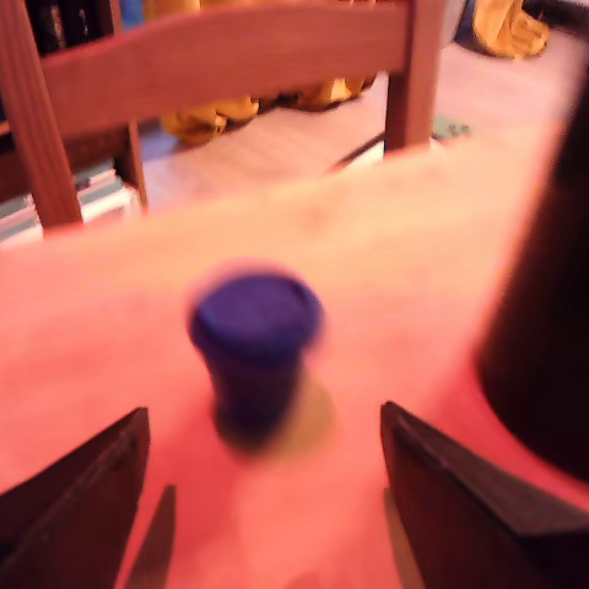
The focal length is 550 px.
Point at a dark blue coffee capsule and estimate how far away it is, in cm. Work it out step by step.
Pixel: (254, 346)
Edges: (189, 325), (301, 365)
Apparent span = √((301 − 189)² + (365 − 325)²) = 119 px
Real span ≈ 3.0 cm
Depth = focal length × real span / apparent span = 550 × 3.0 / 119 = 13.9 cm
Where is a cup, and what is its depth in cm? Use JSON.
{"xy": [569, 308], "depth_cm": 13.2}
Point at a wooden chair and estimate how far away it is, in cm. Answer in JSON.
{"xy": [201, 61], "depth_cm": 38.3}
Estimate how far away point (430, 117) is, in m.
0.47
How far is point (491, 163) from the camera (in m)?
0.27
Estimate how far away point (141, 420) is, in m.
0.12
